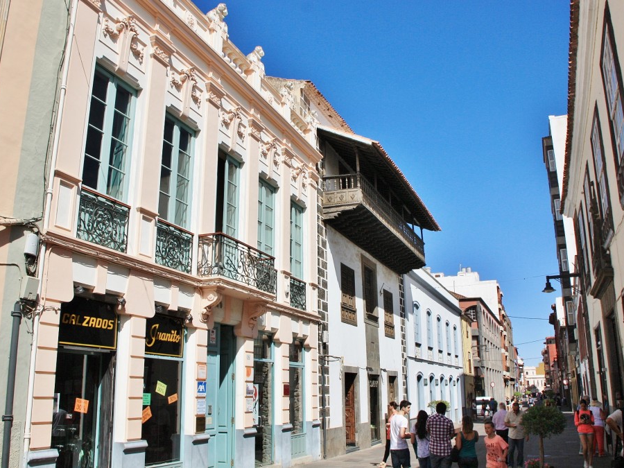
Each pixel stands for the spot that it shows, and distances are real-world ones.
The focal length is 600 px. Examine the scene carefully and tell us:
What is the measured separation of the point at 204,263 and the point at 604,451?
1235 centimetres

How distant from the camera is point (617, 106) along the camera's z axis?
10.1 m

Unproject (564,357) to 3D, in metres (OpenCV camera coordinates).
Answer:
(30.02, 14.66, 70.84)

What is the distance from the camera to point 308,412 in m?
16.1

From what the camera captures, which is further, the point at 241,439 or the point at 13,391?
the point at 241,439

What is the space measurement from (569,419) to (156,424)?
3665 cm

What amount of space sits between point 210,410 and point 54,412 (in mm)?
3939

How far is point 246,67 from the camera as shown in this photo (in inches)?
588

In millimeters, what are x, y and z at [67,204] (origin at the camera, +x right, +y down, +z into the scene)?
(-3625, -443, 8856)

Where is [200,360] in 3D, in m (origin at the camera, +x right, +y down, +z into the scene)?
(-2.14, 2.44, 11.49)

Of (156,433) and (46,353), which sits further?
(156,433)

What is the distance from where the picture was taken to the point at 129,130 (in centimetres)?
1057

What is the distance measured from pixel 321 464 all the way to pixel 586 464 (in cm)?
640

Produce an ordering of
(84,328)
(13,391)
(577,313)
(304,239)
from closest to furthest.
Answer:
(13,391) → (84,328) → (304,239) → (577,313)

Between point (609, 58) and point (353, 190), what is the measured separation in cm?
976

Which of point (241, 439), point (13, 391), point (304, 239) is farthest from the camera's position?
point (304, 239)

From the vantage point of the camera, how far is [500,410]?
48.9 feet

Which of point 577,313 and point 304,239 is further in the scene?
point 577,313

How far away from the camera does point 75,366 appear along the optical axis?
9012 mm

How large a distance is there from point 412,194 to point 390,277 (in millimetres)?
3802

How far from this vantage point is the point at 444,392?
33.3m

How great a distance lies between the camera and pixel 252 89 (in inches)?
564

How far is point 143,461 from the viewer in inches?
380
